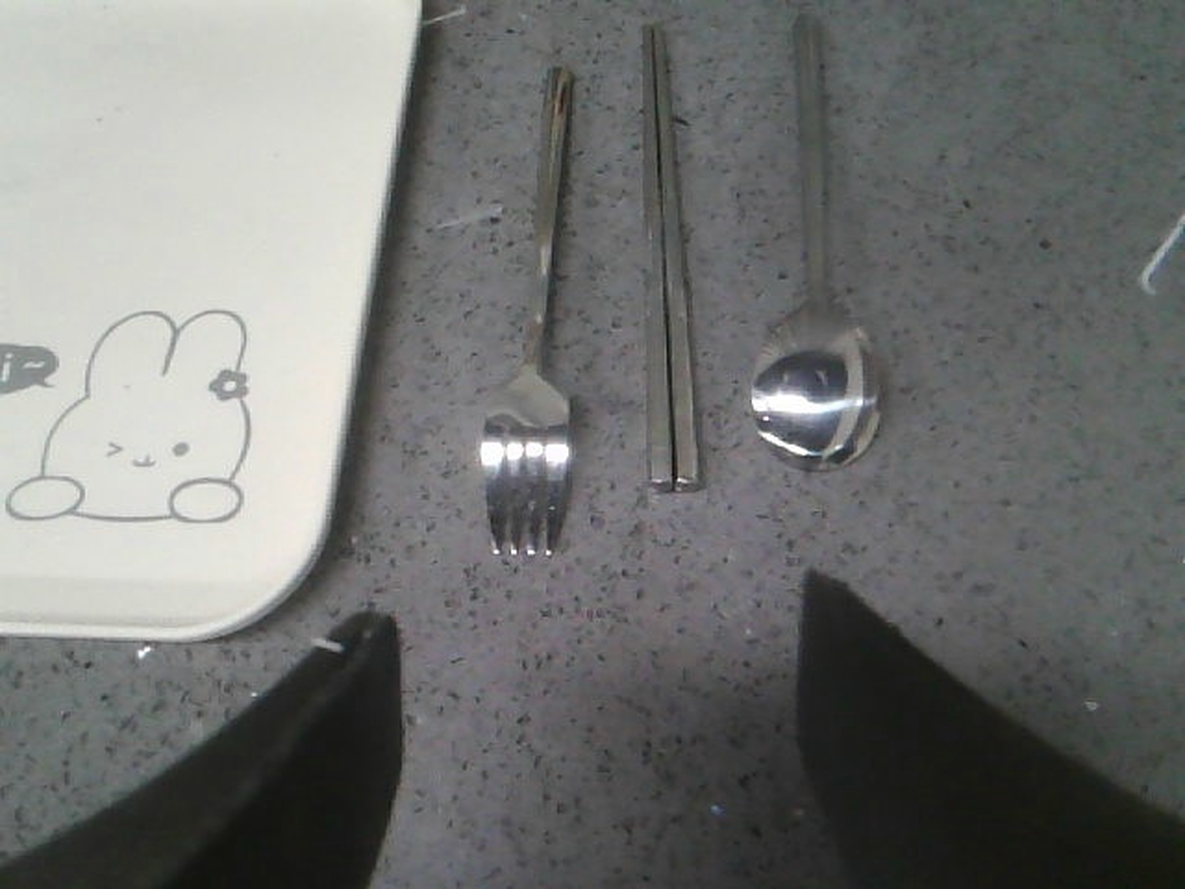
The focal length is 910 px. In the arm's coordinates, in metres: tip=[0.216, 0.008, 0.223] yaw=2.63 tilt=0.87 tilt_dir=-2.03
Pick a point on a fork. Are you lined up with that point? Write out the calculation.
Fork: pixel (534, 382)
Spot straight below the gripper: (645, 798)
Offset right in the picture ≈ -0.027 m
Offset up in the picture ≈ 0.116 m
Picture right, in the arm's axes = (cos(yaw), sin(yaw)) = (cos(2.63), sin(2.63)) = (-0.872, 0.490)
Picture up, in the arm's axes = (-sin(yaw), cos(yaw)) = (-0.490, -0.872)
Move = offset right × picture right + offset up × picture up = -0.027 × (-0.872, 0.490) + 0.116 × (-0.490, -0.872) = (-0.033, -0.114) m
Goal = tip + move = (0.216, 0.008) + (-0.033, -0.114) = (0.183, -0.106) m
Distance to move = √((-0.033)² + (-0.114)²) = 0.119 m
Lined up (within 0.02 m)? 0.119 ≥ 0.02, so no
